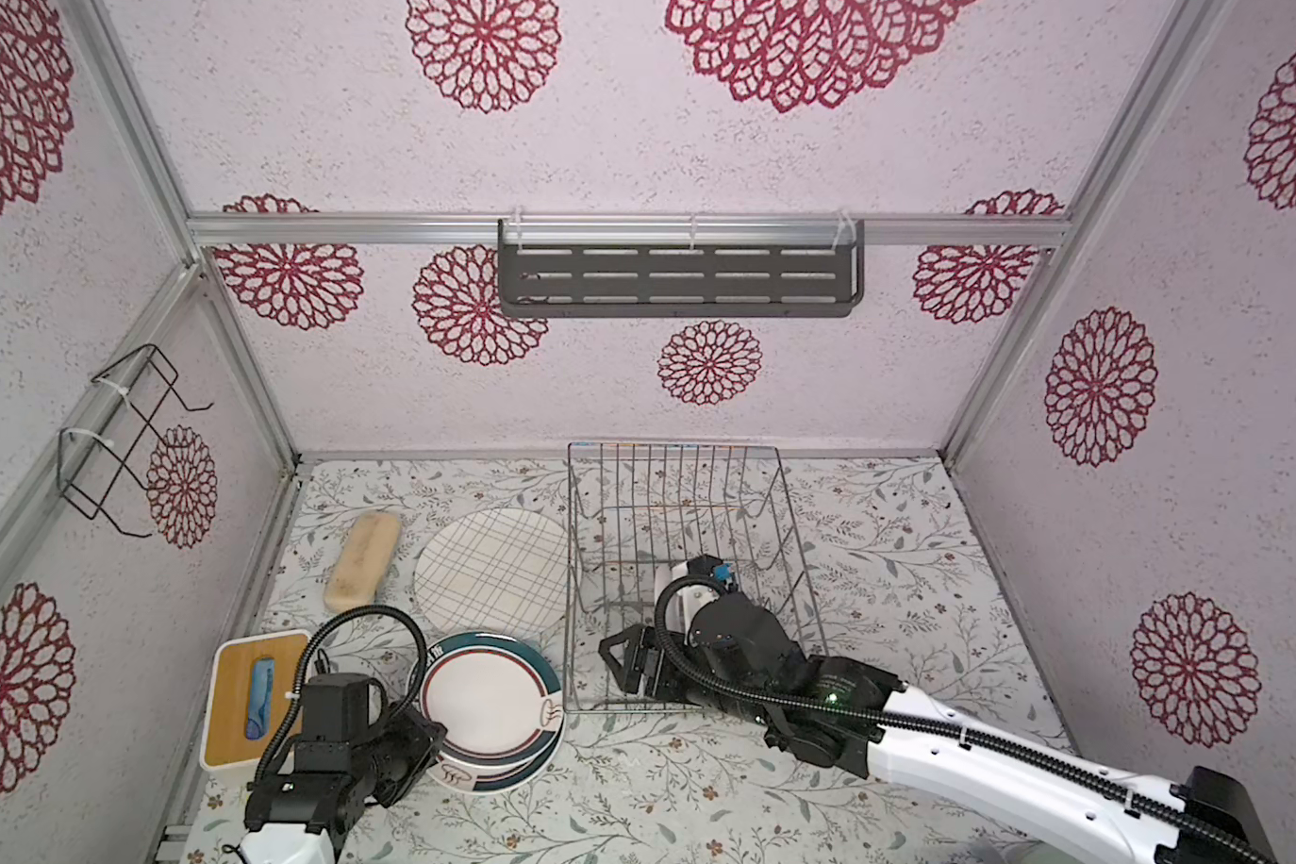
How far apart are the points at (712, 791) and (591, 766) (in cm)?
15.3
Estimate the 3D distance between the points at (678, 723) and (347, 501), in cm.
65.2
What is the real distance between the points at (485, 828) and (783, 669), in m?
0.464
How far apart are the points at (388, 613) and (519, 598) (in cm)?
35.9
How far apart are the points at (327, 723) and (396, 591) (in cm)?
43.0
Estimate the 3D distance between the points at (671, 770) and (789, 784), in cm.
14.8
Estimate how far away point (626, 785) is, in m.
0.878
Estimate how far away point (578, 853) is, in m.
0.829
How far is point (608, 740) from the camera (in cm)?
91.6
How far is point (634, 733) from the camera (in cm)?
92.1
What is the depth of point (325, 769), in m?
0.640
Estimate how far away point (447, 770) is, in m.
0.872
